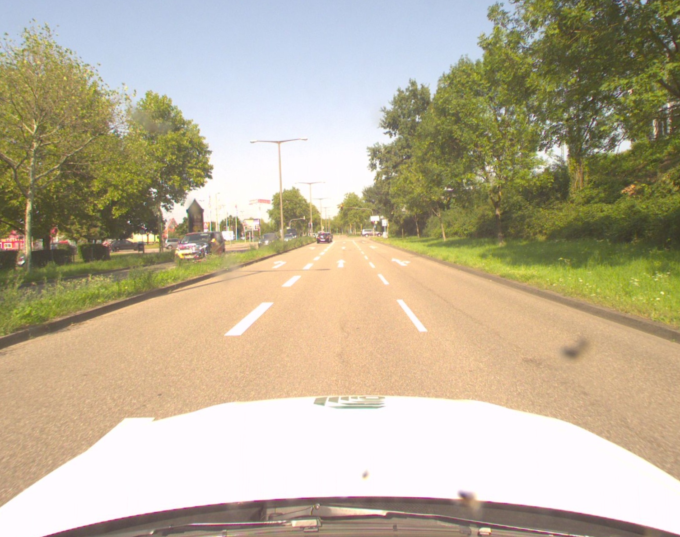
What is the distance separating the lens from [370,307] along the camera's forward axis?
885cm

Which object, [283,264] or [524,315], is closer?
[524,315]

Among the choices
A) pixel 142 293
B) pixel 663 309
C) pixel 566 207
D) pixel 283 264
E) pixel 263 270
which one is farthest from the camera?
pixel 566 207

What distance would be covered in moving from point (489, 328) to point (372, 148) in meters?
54.2

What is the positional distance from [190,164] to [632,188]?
96.0 ft

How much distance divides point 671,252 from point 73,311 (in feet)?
51.3

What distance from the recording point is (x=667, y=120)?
11.6 m

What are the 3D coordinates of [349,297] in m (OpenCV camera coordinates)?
(0.21, 0.65, 10.35)

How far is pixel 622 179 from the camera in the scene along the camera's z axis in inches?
937

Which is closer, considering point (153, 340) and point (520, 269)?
point (153, 340)

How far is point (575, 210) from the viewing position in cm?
2551

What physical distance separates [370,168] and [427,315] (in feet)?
179

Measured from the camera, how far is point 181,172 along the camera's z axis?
3383 cm

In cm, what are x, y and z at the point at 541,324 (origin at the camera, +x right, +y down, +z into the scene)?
(314, 84, 694)

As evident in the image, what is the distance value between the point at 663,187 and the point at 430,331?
18.6m

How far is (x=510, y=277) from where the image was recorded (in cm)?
1188

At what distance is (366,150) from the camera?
59.2 m

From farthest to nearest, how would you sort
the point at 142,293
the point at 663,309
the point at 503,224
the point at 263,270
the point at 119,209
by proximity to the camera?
the point at 119,209 → the point at 503,224 → the point at 263,270 → the point at 142,293 → the point at 663,309

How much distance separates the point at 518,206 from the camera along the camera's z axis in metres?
32.0

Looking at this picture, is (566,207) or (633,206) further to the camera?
(566,207)

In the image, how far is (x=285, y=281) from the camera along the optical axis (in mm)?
13971

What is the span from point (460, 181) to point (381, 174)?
122 feet

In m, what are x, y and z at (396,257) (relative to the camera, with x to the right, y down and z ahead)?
(3.18, -0.64, 24.78)
